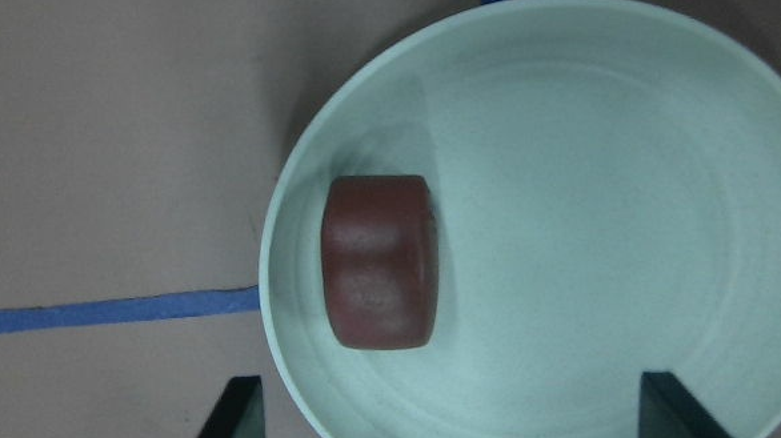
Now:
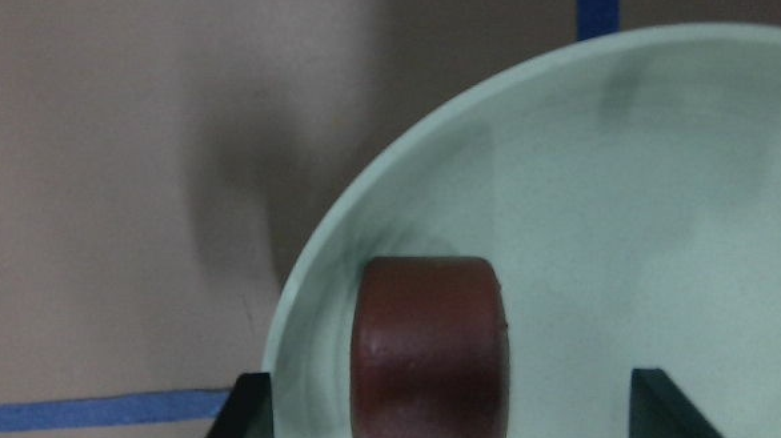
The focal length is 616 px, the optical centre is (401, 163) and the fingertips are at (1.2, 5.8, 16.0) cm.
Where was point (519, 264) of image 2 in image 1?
[451, 183]
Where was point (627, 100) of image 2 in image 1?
[520, 55]
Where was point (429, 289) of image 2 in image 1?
[375, 194]
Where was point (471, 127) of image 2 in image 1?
[405, 77]
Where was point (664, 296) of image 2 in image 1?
[564, 208]
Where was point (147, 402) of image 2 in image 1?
[178, 301]
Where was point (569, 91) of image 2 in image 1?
[475, 47]
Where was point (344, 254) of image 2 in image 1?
[316, 176]
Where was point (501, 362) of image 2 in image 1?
[428, 244]
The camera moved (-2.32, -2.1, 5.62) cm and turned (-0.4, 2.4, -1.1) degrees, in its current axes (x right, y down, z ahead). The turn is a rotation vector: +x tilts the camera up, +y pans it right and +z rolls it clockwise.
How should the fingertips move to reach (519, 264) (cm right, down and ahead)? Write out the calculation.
Match in image 1: (451, 183)
Lens distortion: small
Without the rotation = (451, 183) rotated by (0.4, -2.4, 1.1) degrees = (425, 179)
Disparity in x = 425 - 519 = -94 px
Pixels from centre = 425 - 401 = 24 px
Depth = (focal length × move right - pixels from centre × move ahead) / disparity = (616 × (-2.32) - 24 × 5.62) / (-94) = (-1429.12 - 134.88) / (-94) = -1564 / (-94) = 16.6 cm
Right of the camera = (x - centre x) × depth / focal length = (519 - 401) × 16.6 / 616 = 3.2 cm
Down from the camera = (y - centre y) × depth / focal length = (264 - 163) × 16.6 / 616 = 2.7 cm
From the fingertips = (right, down, depth) - fingertips = (3.2, 2.7, 16.6) - (1.2, 5.8, 16.0) = (2.0, -3.1, 0.6) cm
If I closed now, would that point be between the fingertips? no
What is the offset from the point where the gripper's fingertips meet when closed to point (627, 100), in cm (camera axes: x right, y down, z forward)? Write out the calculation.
Match in image 1: (520, 55)
Lens distortion: small
Without the rotation = (520, 55) rotated by (0.4, -2.4, 1.1) degrees = (496, 53)
Disparity in x = 496 - 627 = -131 px
Pixels from centre = 496 - 401 = 95 px
Depth = (focal length × move right - pixels from centre × move ahead) / disparity = (616 × (-2.32) - 95 × 5.62) / (-131) = (-1429.12 - 533.9) / (-131) = -1963.02 / (-131) = 15.0 cm
Right of the camera = (x - centre x) × depth / focal length = (627 - 401) × 15.0 / 616 = 5.5 cm
Down from the camera = (y - centre y) × depth / focal length = (100 - 163) × 15.0 / 616 = -1.5 cm
From the fingertips = (right, down, depth) - fingertips = (5.5, -1.5, 15.0) - (1.2, 5.8, 16.0) = (4.3, -7.3, -1.0) cm
If I closed now, would that point be between the fingertips? no
